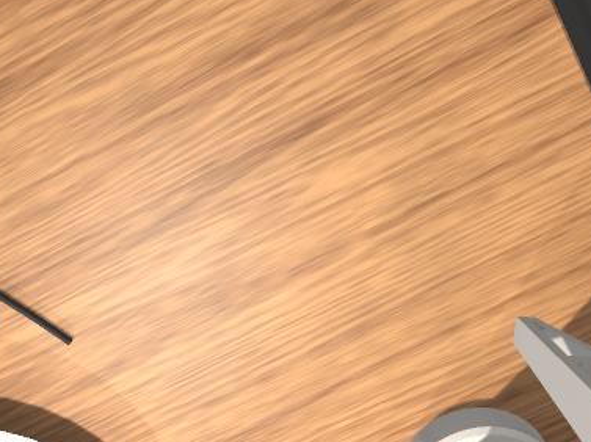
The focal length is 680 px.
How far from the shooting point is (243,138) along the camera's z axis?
0.358 m

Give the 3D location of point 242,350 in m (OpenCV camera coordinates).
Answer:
(-0.032, 0.074, 0.405)

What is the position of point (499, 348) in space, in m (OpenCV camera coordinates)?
(0.115, 0.071, 0.416)

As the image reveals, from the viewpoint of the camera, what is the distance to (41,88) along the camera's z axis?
0.340 m

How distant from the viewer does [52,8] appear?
32.6cm

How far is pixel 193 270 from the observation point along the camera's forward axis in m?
0.385

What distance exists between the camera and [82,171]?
1.177ft

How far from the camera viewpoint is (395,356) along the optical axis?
413mm

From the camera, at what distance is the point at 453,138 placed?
1.203 ft

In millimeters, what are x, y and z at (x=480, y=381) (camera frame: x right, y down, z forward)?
(106, 92, 423)

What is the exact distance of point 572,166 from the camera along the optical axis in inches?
14.85

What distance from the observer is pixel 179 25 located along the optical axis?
334 mm
